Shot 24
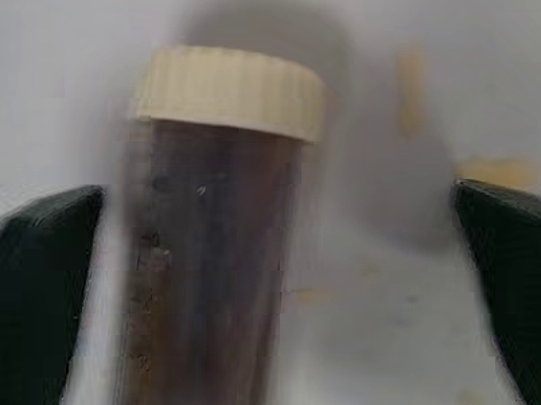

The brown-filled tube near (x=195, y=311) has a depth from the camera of 9 centimeters.
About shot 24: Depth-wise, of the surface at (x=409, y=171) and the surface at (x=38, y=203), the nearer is the surface at (x=38, y=203).
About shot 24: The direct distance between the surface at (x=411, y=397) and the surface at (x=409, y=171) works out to 4 centimeters.
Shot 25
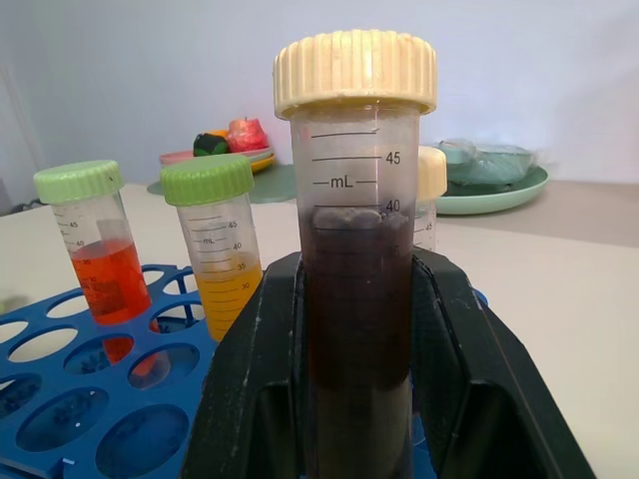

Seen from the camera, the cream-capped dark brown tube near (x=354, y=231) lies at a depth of 7 centimeters.
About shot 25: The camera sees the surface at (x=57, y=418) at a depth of 14 centimeters.
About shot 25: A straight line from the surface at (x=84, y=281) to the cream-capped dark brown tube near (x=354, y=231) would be 16 centimeters long.
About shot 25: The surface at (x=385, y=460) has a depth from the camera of 9 centimeters.
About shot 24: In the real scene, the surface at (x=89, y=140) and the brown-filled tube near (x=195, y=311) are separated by 4 centimeters, point to point.
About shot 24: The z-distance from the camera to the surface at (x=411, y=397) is 10 centimeters.
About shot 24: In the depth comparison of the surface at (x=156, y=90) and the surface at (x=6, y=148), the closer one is the surface at (x=156, y=90).
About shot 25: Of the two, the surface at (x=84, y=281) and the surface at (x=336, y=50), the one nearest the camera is the surface at (x=336, y=50).
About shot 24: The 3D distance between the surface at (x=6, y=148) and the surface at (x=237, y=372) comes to 7 centimeters.
